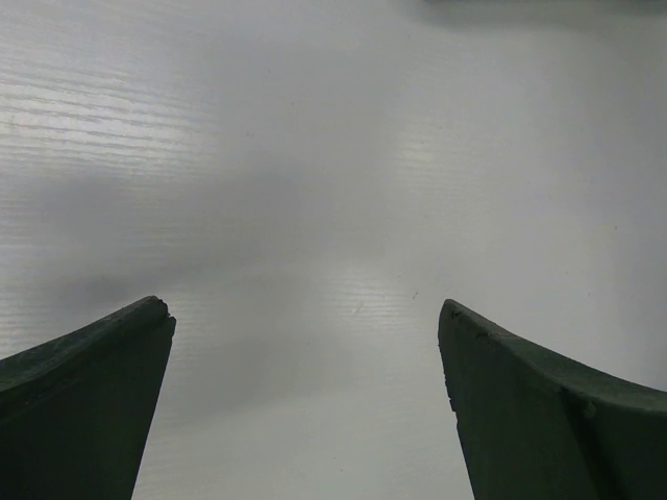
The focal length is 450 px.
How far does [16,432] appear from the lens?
72 mm

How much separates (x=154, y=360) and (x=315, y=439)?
0.166 meters

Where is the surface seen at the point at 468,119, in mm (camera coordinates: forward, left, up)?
(292, -86, 83)

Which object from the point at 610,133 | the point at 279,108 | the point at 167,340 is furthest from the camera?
the point at 610,133

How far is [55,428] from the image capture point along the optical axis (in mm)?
83

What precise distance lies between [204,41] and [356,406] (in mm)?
222

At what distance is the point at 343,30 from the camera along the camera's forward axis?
0.240m

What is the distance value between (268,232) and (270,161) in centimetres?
3.7

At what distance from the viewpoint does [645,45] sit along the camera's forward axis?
14.57 inches

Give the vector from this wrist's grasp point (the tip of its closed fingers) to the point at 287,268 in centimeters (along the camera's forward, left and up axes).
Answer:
(9.6, 1.5, 0.8)

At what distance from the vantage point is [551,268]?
14.00 inches

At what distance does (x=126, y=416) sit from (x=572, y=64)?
360 mm

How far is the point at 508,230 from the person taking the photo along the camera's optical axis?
325mm

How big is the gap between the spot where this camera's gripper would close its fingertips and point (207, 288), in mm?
93

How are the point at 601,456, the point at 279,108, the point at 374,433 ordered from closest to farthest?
the point at 601,456, the point at 279,108, the point at 374,433

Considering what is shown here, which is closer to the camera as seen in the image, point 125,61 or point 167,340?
point 167,340

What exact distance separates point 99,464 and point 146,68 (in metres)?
0.164

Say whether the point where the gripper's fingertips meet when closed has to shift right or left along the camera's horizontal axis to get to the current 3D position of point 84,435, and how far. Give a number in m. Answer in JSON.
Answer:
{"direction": "left", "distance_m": 0.043}

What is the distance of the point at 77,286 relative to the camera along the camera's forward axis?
0.643 feet

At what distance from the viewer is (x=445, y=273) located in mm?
302

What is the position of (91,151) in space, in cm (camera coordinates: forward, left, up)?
(19.1, 10.5, 4.3)

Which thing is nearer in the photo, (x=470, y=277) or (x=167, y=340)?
(x=167, y=340)

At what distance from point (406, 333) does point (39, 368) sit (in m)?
0.236

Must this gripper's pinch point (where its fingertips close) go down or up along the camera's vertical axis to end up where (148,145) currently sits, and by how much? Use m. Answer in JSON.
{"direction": "up", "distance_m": 0.066}

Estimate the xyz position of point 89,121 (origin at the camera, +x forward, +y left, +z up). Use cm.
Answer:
(18.9, 10.5, 5.5)

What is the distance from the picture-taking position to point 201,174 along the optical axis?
215 millimetres

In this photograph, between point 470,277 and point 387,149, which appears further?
point 470,277
